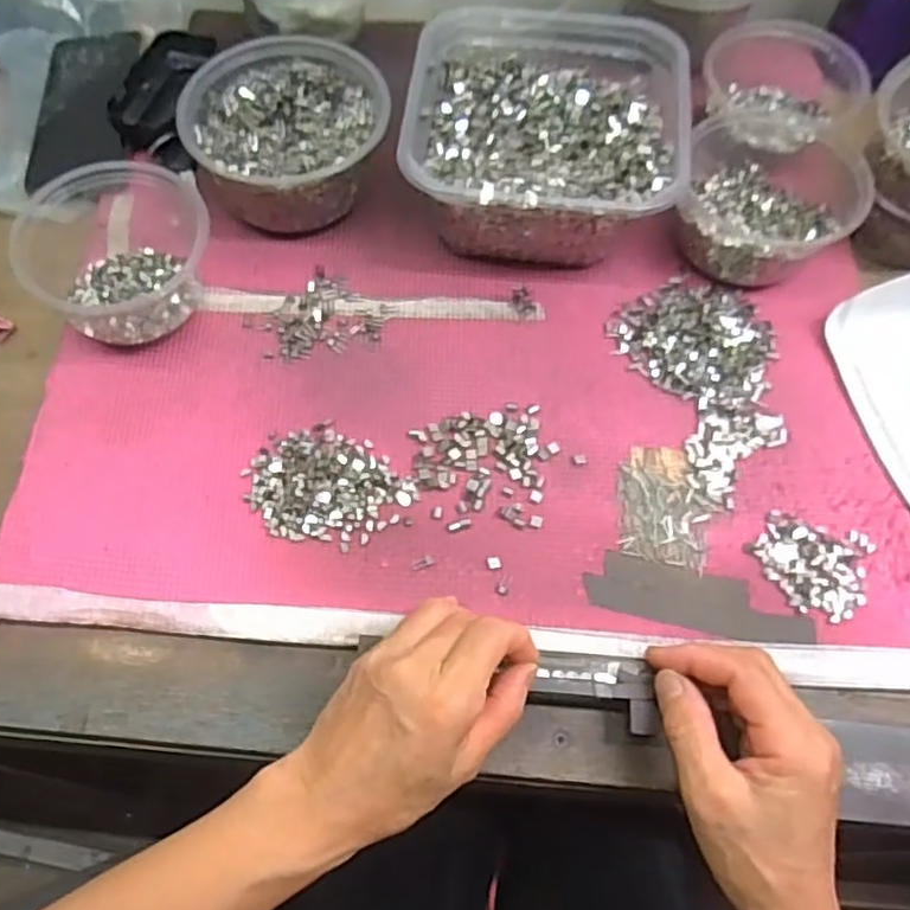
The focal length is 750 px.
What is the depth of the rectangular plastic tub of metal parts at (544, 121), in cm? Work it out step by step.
Edge pixels: (398, 133), (691, 133)
Real size ≈ 19.7 cm
Size in pixels = 691 − 398 = 293 px
Depth = focal length × real size ÷ size in pixels = 750 × 19.7 ÷ 293 = 50.4 cm
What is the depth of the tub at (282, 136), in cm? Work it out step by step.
Edge pixels: (175, 121), (390, 121)
Real size ≈ 14.8 cm
Size in pixels = 390 − 175 = 215 px
Depth = focal length × real size ÷ size in pixels = 750 × 14.8 ÷ 215 = 51.6 cm
